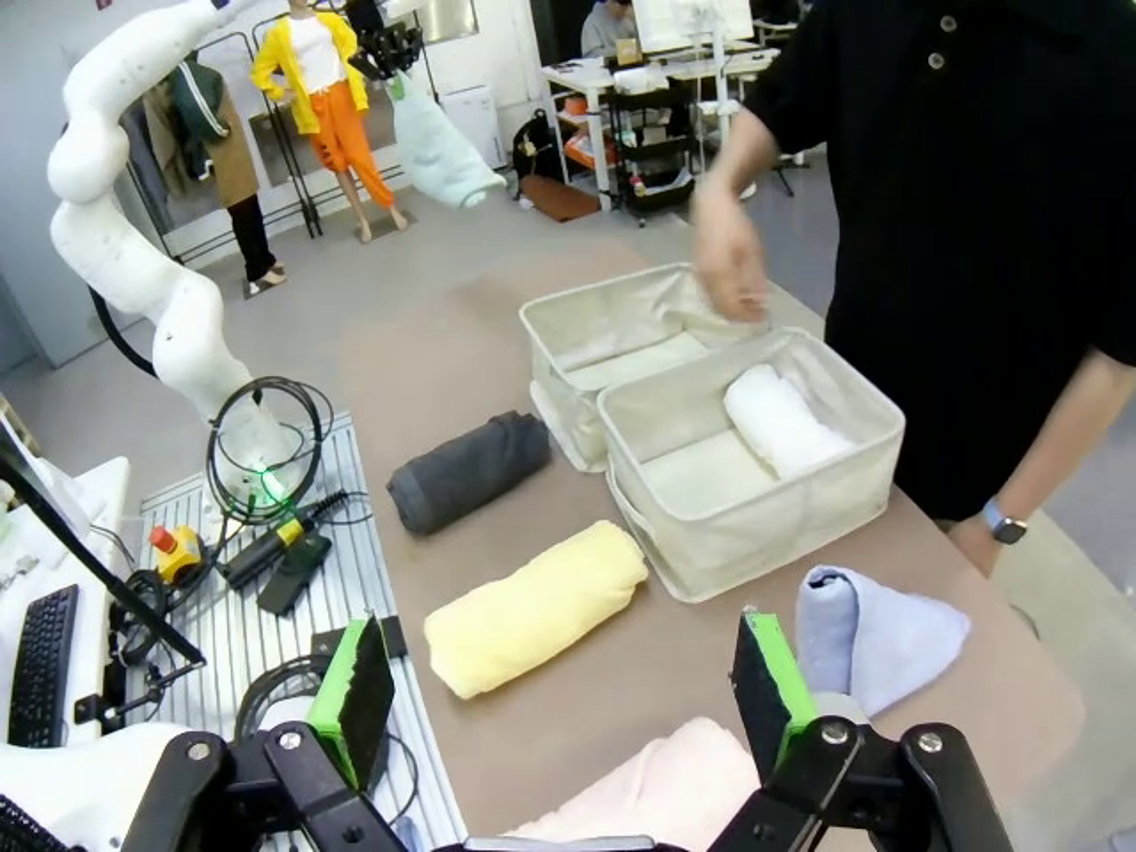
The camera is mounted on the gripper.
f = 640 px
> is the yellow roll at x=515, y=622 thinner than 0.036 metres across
no
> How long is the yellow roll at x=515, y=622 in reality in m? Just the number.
0.234
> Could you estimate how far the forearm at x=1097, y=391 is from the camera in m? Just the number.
0.495
